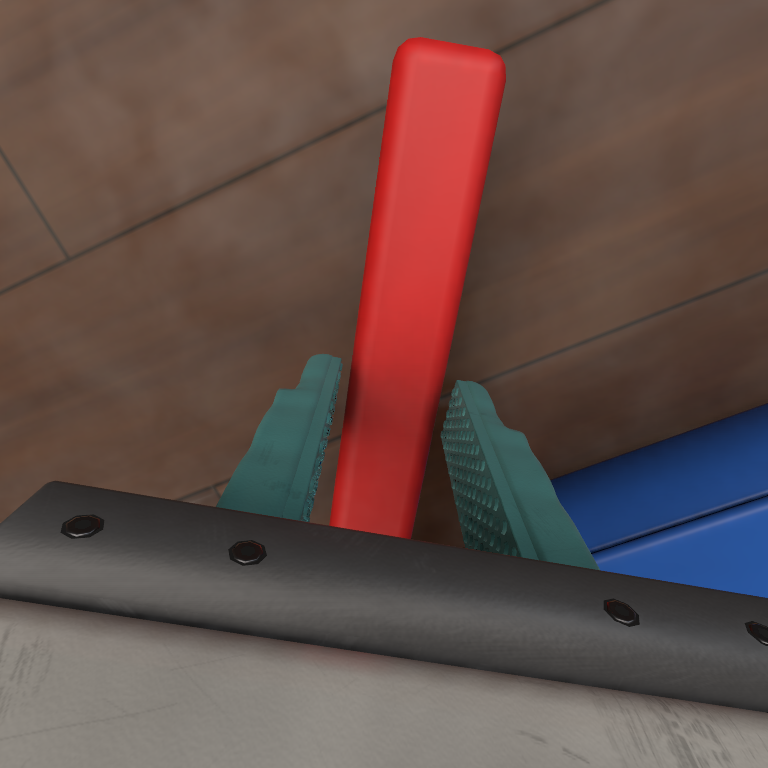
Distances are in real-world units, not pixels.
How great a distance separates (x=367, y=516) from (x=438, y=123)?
13.4 cm

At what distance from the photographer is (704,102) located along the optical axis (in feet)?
0.64

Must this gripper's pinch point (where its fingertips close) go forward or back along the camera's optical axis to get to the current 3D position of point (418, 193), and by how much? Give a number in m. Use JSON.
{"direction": "back", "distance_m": 0.033}

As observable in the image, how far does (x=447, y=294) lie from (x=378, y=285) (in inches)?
0.87

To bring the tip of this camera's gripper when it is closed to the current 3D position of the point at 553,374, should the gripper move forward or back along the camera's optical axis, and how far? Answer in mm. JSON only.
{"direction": "forward", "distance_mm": 49}

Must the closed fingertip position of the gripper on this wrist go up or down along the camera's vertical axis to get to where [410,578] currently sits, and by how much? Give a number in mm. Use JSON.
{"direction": "down", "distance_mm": 20}

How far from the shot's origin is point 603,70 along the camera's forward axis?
0.629ft

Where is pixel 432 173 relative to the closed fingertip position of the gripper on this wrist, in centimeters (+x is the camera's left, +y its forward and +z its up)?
(-1.1, -3.5, 6.7)

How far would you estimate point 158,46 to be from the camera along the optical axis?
189 mm

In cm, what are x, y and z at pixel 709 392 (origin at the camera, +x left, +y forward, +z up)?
(-15.0, 23.8, -0.4)

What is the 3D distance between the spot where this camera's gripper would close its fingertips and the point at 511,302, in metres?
0.08

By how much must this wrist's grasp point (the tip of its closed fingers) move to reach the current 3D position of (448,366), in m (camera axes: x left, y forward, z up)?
(-0.026, 0.048, 0.013)

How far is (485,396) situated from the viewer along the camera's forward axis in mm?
170

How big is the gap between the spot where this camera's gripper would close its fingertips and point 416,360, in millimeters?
21

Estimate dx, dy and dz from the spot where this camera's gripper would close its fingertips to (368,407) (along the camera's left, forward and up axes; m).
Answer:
(0.009, -0.008, -0.003)

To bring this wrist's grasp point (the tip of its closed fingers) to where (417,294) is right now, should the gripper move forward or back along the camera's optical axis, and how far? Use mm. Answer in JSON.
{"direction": "back", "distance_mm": 22}

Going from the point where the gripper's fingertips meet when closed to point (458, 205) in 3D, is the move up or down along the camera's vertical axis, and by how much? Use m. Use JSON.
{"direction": "up", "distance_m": 0.059}

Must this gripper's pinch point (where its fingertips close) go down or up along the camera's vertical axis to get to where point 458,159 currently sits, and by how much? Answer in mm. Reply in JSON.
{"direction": "up", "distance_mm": 70}

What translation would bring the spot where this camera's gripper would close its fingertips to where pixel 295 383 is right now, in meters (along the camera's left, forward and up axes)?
(0.044, 0.051, 0.006)
